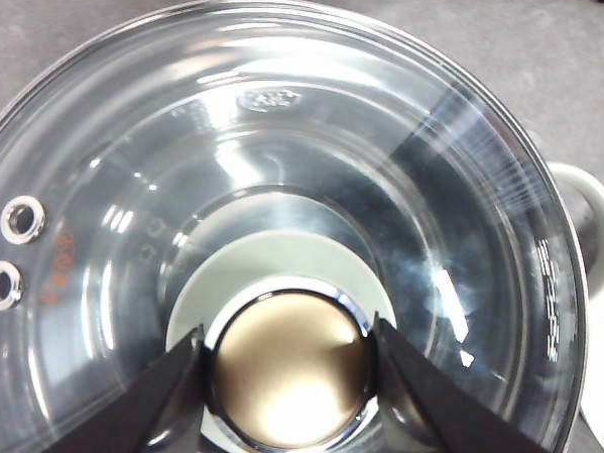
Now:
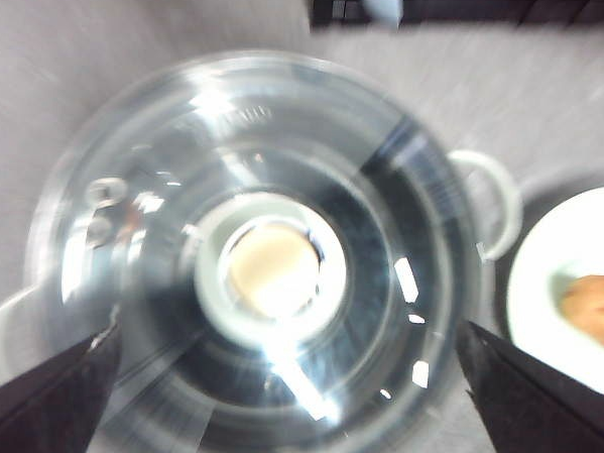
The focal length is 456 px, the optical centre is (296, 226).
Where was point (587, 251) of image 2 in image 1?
out of view
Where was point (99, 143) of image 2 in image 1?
[46, 134]
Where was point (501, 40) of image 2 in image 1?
[582, 13]
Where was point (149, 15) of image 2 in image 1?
out of view
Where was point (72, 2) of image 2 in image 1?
out of view
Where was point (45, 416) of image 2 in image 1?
on the gripper
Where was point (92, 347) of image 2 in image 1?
on the gripper
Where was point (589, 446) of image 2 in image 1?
on the gripper
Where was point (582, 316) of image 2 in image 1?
out of view
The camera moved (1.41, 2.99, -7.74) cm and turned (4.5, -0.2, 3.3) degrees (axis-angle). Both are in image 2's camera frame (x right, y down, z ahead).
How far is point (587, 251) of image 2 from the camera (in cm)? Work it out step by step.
In image 1: out of view, so can't triangulate
Estimated depth: about 40.8 cm
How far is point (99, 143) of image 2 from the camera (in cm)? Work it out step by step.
In image 1: (46, 134)
Lens distortion: small
Without the rotation = (46, 134) rotated by (-4.5, 0.2, -3.3) degrees = (47, 185)
Shift in x = 47 - 99 = -52 px
Pixels from centre = 47 - 296 = -249 px
Depth = (focal length * move right - pixels from centre * move ahead) / shift = (456 * 1.41 - (-249) * (-7.74)) / (-52) = (642.96 - 1927.26) / (-52) = -1284.3 / (-52) = 24.7 cm
